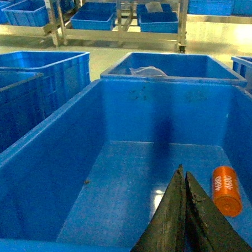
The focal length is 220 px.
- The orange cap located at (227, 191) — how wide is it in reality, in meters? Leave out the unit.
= 0.042
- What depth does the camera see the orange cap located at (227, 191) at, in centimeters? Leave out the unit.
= 34.7
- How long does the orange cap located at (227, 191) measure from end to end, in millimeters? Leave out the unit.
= 85
